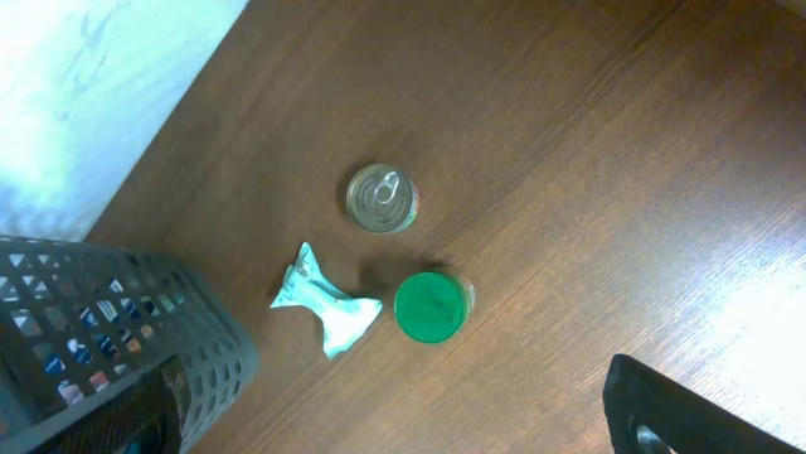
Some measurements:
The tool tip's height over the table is 35.8 cm.
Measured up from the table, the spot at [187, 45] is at 3.9 cm.
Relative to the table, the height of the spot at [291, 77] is 0.0 cm.
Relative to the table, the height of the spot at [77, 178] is 6.5 cm.
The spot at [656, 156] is 0.0 cm above the table.
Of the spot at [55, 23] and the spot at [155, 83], the spot at [155, 83] is lower.
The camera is 44.9 cm above the table.
